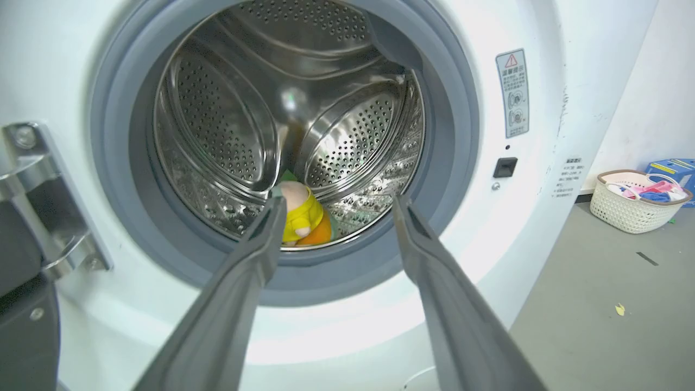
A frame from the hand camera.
<question>How far is the spot at (71, 130) to the plush laundry at pixel (301, 217)?</question>
<answer>Around 308 mm.</answer>
<question>How far is the spot at (534, 69) to the spot at (264, 99)?</question>
<answer>Around 490 mm.</answer>
<question>How far is the spot at (216, 64) to the spot at (433, 60)?</question>
<answer>Around 477 mm.</answer>
<question>How far is the spot at (213, 119) to the spot at (581, 156)?</question>
<answer>Around 619 mm.</answer>
<question>Give me the range from the camera to the plush laundry at pixel (301, 217).</question>
<answer>Around 452 mm.</answer>
<question>Along the viewing direction, how far away is the spot at (433, 60)?</question>
<answer>Around 210 mm.</answer>
<question>Hey, which is nearer the camera, the spot at (534, 69) or the spot at (264, 99)?</question>
<answer>The spot at (534, 69).</answer>
